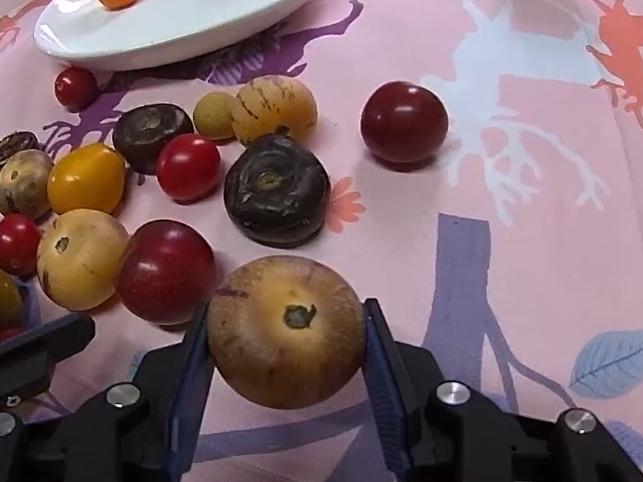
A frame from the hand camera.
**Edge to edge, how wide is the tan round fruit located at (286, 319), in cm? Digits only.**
3.9

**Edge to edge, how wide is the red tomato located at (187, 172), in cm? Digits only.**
3.1

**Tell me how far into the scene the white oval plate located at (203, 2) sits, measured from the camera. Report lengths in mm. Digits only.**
334

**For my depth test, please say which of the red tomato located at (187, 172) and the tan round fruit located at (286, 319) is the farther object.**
red tomato

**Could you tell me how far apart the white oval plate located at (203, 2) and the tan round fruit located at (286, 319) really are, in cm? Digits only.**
31.2

